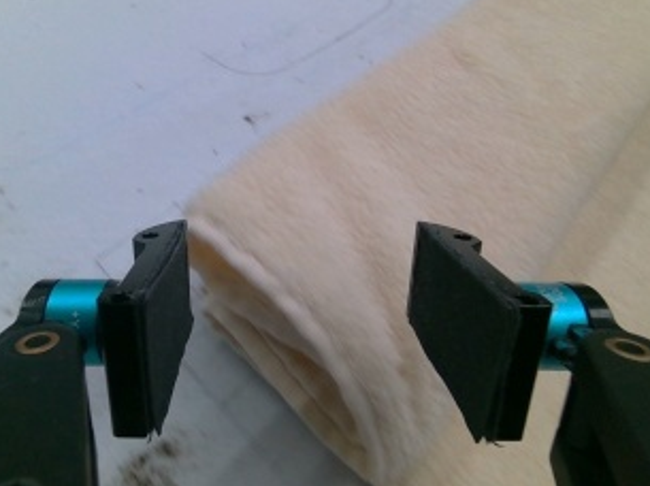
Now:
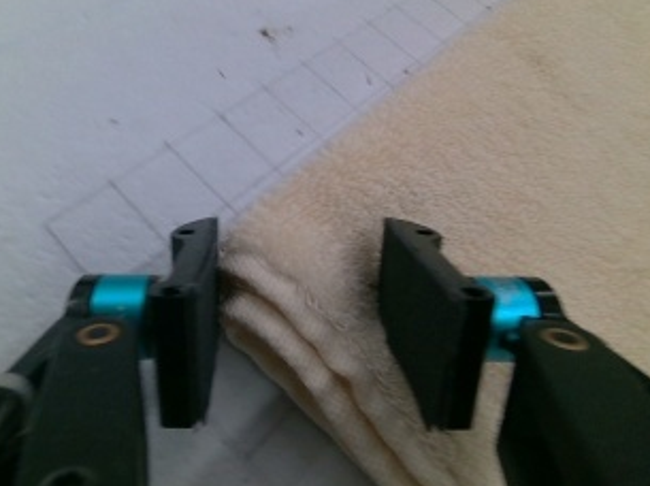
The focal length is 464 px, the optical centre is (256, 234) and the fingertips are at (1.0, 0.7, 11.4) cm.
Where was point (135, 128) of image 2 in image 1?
[153, 194]
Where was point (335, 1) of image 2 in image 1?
[303, 89]
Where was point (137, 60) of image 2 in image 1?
[156, 146]
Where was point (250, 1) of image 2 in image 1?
[239, 96]
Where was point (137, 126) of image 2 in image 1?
[155, 193]
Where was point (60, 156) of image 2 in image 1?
[105, 216]
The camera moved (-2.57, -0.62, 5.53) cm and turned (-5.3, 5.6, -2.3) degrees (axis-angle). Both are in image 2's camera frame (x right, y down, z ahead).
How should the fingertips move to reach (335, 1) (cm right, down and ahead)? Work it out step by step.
Same point in image 1: (303, 89)
Lens distortion: small
Without the rotation = (303, 89) rotated by (5.3, -5.6, 2.3) degrees = (265, 43)
Disparity in x = 265 - 335 = -70 px
Pixels from centre = 265 - 256 = 9 px
Depth = (focal length * move right - pixels from centre * move ahead) / disparity = (464 * (-2.57) - 9 * 5.53) / (-70) = (-1192.48 - 49.77) / (-70) = -1242.25 / (-70) = 17.7 cm
Right of the camera = (x - centre x) * depth / focal length = (335 - 256) * 17.7 / 464 = 3.0 cm
Down from the camera = (y - centre y) * depth / focal length = (1 - 234) * 17.7 / 464 = -8.9 cm
From the fingertips = (right, down, depth) - fingertips = (3.0, -8.9, 17.7) - (1.0, 0.7, 11.4) = (2.0, -9.6, 6.3) cm
Between the fingers? no
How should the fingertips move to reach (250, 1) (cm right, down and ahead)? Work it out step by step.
Same point in image 1: (239, 96)
Lens distortion: small
Without the rotation = (239, 96) rotated by (5.3, -5.6, 2.3) degrees = (199, 45)
Disparity in x = 199 - 250 = -51 px
Pixels from centre = 199 - 256 = -57 px
Depth = (focal length * move right - pixels from centre * move ahead) / disparity = (464 * (-2.57) - (-57) * 5.53) / (-51) = (-1192.48 - (-315.21)) / (-51) = -877.27 / (-51) = 17.2 cm
Right of the camera = (x - centre x) * depth / focal length = (250 - 256) * 17.2 / 464 = -0.2 cm
Down from the camera = (y - centre y) * depth / focal length = (1 - 234) * 17.2 / 464 = -8.6 cm
From the fingertips = (right, down, depth) - fingertips = (-0.2, -8.6, 17.2) - (1.0, 0.7, 11.4) = (-1.2, -9.3, 5.8) cm
Between the fingers? no
